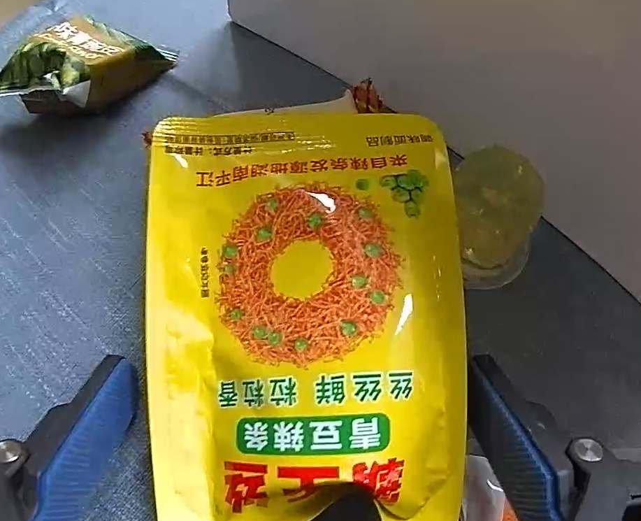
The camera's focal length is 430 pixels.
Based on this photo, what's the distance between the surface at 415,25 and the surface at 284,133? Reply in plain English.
Estimated: 61 millimeters.

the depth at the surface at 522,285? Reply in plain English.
Around 141 millimeters.

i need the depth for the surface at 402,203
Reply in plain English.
Somewhere near 112 millimeters.

